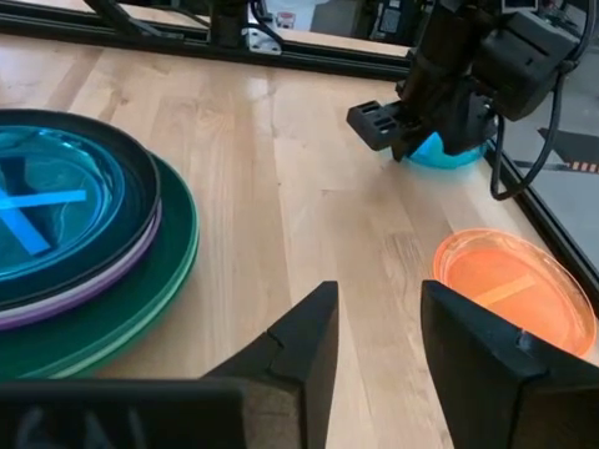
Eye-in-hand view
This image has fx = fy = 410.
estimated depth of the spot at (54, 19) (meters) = 0.599
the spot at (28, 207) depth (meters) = 0.299
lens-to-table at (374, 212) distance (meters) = 0.433
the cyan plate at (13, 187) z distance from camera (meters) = 0.307
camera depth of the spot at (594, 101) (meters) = 3.070
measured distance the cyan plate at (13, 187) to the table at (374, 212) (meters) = 0.313
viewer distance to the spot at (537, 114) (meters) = 2.748
